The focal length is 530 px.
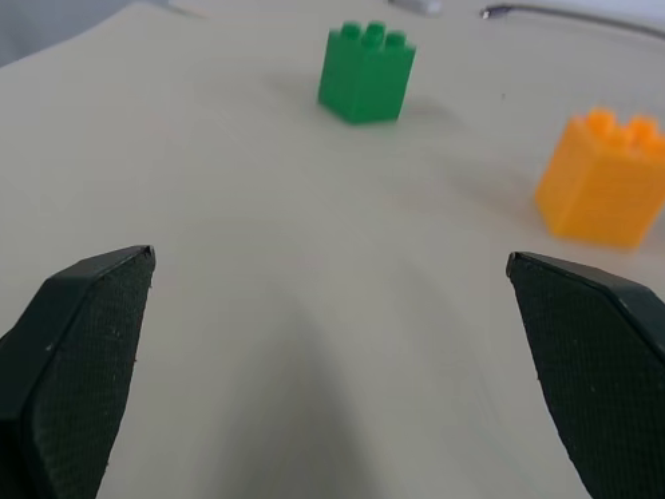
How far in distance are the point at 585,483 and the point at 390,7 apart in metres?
0.516

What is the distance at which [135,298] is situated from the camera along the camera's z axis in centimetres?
9.1

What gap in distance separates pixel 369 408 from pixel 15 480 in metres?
0.097

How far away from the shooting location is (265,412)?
134 mm

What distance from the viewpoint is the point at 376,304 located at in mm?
172

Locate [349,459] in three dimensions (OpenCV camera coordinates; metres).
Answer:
(0.004, 0.051, 0.130)

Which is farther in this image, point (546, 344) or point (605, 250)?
point (605, 250)

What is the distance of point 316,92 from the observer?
1.011ft

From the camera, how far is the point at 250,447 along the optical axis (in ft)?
0.413

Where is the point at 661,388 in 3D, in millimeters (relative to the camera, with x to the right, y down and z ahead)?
(40, 17, 66)

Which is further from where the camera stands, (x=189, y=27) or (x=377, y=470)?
(x=189, y=27)

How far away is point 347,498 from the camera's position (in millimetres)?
122

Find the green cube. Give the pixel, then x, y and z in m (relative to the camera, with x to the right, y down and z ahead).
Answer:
[365, 74], at (0.017, -0.089, 0.267)

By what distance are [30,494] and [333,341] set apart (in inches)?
4.11

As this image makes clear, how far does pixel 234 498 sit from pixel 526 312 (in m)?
0.073

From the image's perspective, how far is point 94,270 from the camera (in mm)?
78

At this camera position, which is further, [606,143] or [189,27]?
[189,27]

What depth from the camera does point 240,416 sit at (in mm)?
132

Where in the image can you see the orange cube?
(610,175)
